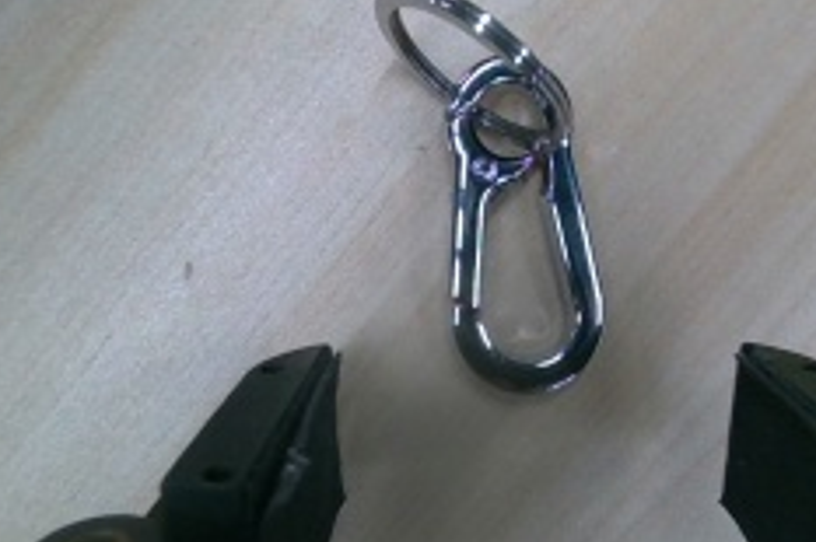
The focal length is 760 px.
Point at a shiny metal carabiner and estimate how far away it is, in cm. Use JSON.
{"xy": [492, 169], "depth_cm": 11.4}
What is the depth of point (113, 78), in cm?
11.0
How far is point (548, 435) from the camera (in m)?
0.122
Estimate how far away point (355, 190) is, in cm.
11.5
